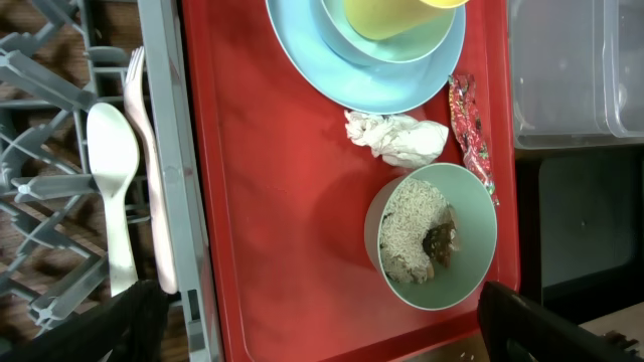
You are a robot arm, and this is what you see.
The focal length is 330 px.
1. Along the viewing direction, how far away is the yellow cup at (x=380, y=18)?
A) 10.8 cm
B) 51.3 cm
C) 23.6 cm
C)
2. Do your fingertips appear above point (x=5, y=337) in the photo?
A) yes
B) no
A)
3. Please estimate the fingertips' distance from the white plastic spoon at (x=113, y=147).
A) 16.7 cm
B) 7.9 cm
A)
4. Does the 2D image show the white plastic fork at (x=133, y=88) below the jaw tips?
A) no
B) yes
A)
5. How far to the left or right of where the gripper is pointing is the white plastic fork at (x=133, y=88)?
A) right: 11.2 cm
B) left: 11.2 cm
B)
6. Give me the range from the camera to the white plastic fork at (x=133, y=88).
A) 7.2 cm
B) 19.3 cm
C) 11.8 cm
B)
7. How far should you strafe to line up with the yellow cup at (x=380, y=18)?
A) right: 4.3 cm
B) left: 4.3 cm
A)
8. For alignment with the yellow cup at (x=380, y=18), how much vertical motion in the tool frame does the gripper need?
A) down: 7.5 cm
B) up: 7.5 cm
B)
